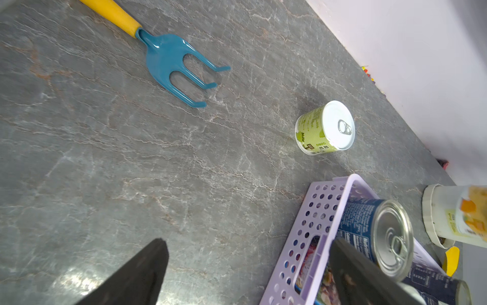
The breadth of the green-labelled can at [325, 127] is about 69 millimeters.
